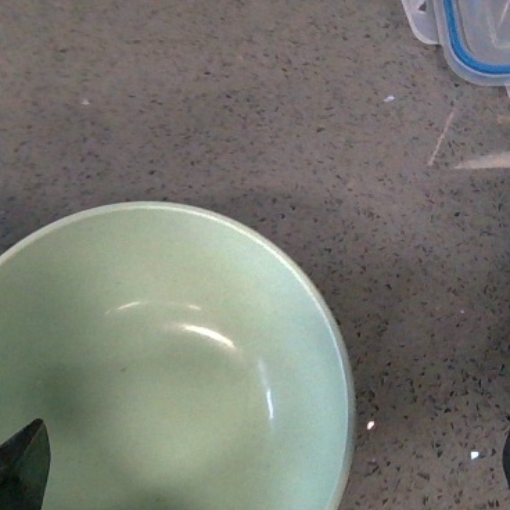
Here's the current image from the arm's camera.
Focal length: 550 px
Seen from the wrist camera, the green bowl seen at (175,352) is offset from the fingertips by 2.6 centimeters to the left.
The estimated depth of the green bowl seen at (175,352) from the camera is 21.3 centimeters.
